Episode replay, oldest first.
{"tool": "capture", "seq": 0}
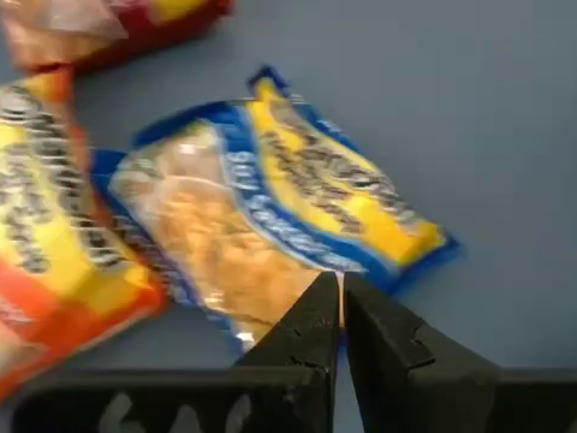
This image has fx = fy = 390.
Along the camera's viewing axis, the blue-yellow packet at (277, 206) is 0.171 m out.
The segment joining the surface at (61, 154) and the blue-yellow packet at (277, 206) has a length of 0.090 m.
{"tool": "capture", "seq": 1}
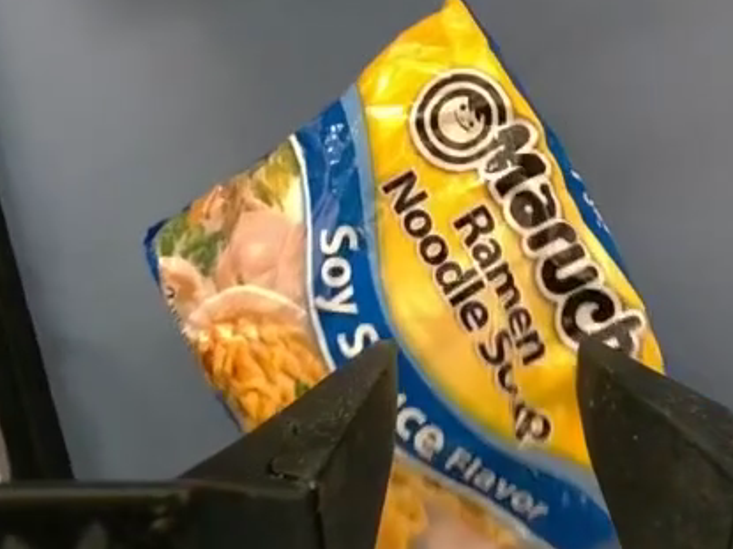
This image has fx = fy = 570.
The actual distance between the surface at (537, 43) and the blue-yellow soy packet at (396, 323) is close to 0.089 m.
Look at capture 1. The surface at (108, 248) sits 0.213 m from the camera.
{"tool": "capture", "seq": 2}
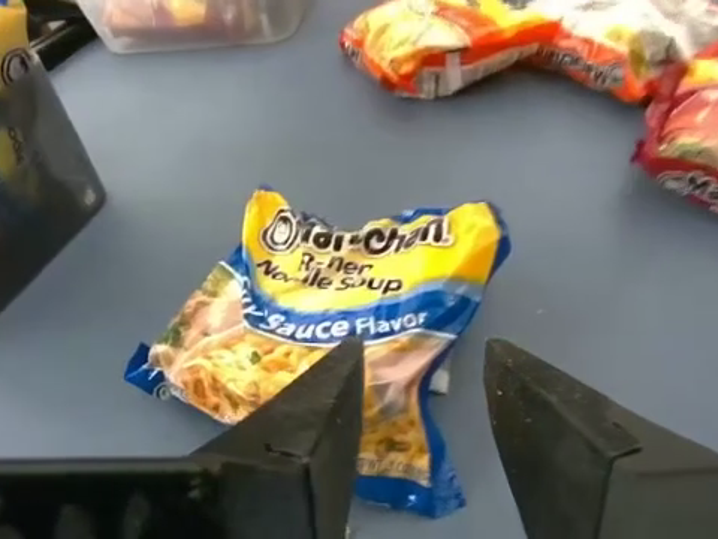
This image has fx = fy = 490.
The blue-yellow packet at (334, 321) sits 0.168 m from the camera.
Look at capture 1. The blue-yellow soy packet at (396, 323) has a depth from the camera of 0.124 m.
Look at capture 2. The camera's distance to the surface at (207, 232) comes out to 0.265 m.
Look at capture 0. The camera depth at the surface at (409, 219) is 0.177 m.
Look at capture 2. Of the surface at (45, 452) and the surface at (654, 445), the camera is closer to the surface at (654, 445).
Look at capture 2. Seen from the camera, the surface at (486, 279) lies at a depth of 0.170 m.
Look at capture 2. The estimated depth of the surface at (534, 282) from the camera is 0.211 m.
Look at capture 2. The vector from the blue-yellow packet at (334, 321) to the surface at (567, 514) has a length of 0.110 m.
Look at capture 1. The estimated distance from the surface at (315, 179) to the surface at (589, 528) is 0.101 m.
